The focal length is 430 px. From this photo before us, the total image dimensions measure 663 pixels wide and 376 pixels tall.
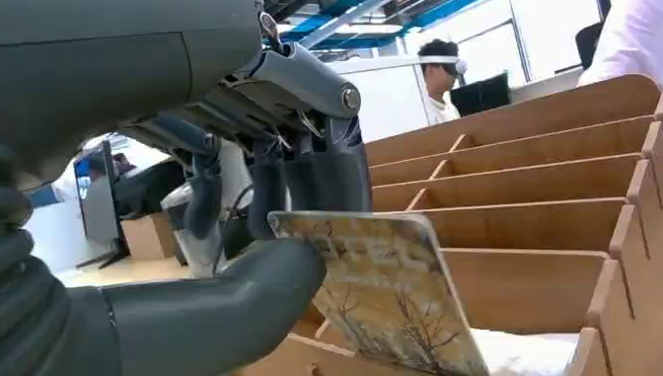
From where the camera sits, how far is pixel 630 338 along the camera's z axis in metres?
0.126

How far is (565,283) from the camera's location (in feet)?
0.484

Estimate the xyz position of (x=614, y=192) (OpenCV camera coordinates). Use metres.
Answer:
(0.112, 0.002, 0.172)

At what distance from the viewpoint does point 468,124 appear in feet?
0.878

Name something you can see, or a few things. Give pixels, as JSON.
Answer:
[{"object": "card", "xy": [387, 291]}]

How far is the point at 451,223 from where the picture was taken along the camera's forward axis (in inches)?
8.18

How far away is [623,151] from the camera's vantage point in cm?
18.6

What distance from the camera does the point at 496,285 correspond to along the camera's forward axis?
168 mm

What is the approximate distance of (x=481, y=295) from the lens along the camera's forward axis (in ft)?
0.572

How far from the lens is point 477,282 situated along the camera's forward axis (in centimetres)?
17.4
